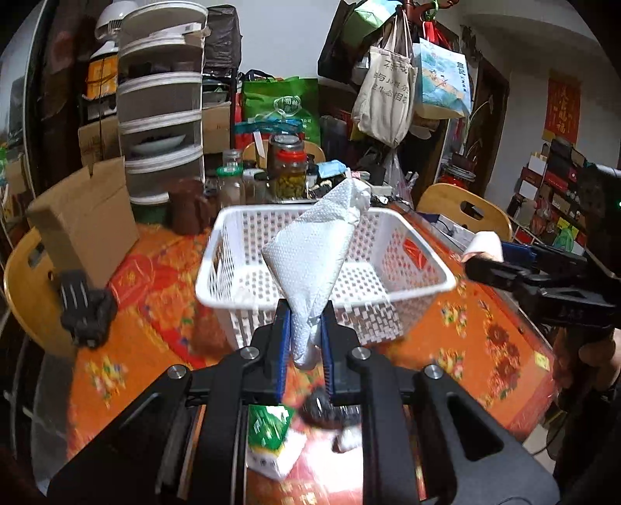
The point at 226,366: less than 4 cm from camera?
no

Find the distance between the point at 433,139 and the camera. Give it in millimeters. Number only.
1022

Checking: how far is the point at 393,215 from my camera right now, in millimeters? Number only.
396

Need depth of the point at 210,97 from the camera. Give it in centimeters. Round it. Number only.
76

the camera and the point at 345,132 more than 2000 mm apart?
no

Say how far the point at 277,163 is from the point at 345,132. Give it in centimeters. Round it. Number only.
71

